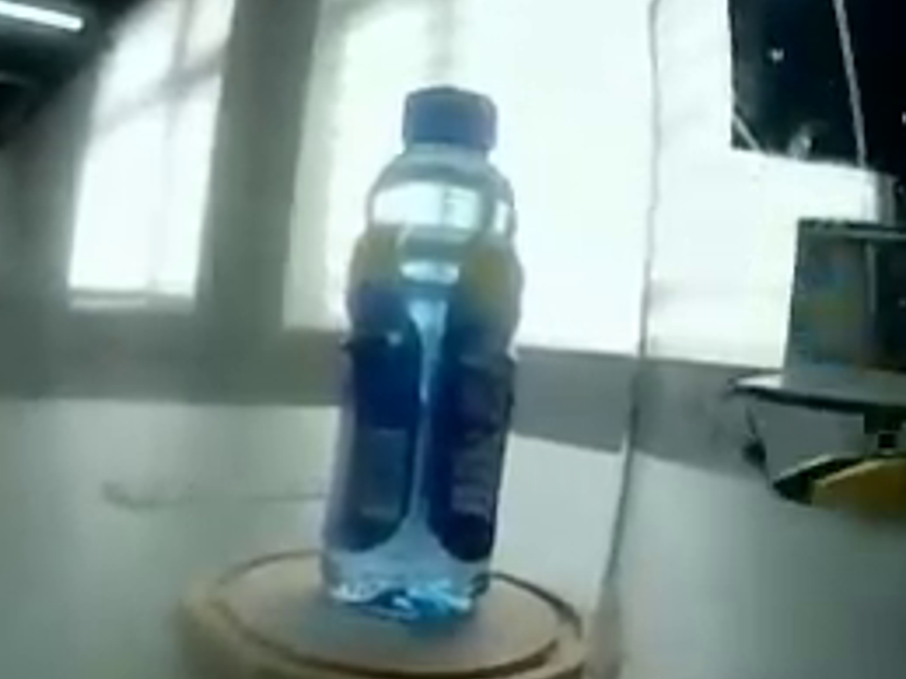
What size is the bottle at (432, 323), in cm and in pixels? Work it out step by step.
Actual size ≈ 20.5 cm
Opposite edges: (402, 618), (456, 92)
Apparent size = sqrt((456 - 402)^2 + (618 - 92)^2) = 529 px
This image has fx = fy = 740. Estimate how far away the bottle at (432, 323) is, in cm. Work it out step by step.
Distance = focal length * actual size / apparent size = 740 * 20.5 / 529 = 28.7 cm
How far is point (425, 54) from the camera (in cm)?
194.5
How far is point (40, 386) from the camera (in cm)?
109.9
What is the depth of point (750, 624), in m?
0.362
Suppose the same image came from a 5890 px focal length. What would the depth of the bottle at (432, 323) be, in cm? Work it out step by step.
Distance = focal length * actual size / apparent size = 5890 * 20.5 / 529 = 228.3 cm
